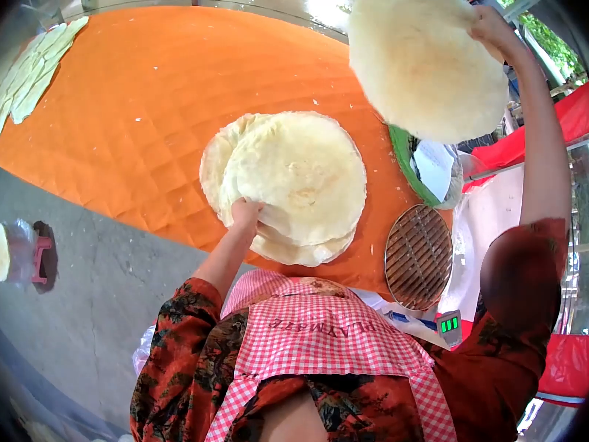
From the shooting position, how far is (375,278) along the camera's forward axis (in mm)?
673

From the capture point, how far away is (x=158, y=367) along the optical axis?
0.655 ft

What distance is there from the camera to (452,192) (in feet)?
2.668

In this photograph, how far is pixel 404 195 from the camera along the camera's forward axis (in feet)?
2.498

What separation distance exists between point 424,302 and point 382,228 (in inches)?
14.49

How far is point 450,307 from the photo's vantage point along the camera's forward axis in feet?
5.600

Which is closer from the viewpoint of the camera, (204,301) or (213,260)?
(204,301)

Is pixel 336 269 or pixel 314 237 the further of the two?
pixel 336 269

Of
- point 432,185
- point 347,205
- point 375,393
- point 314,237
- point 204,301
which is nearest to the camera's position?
point 375,393

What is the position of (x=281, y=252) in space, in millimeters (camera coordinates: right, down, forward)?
(-33, 78, 553)

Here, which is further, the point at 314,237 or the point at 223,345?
the point at 314,237

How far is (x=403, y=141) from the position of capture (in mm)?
750

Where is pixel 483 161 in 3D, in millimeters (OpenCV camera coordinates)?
(1583, -498, 1344)

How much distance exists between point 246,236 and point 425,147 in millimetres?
796

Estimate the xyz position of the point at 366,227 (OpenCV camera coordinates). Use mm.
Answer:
(226, 19, 681)

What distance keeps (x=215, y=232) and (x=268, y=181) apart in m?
0.192

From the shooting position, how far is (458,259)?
5.885ft

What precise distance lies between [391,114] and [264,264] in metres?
0.508

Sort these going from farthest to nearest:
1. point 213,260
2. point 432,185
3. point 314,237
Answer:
1. point 432,185
2. point 314,237
3. point 213,260

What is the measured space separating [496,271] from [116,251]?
1.647m

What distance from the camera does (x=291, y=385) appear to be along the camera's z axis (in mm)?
167

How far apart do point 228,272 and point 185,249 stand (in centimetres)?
96.6

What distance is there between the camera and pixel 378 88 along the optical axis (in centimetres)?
44.6
